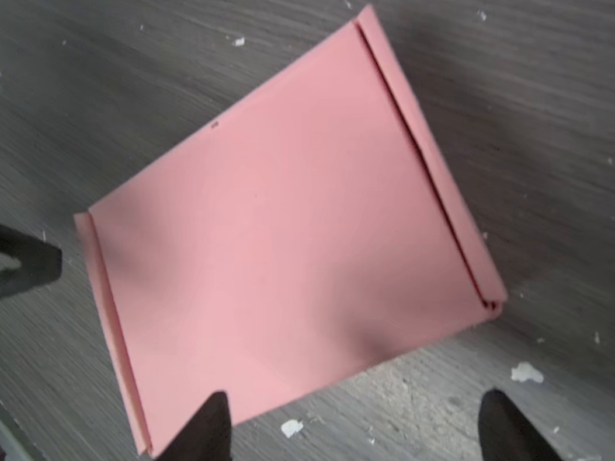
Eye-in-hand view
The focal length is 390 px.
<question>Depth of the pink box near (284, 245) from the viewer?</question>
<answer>14.3 centimeters</answer>
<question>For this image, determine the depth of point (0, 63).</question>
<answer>29.9 centimeters</answer>
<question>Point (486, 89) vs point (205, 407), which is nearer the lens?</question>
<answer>point (205, 407)</answer>
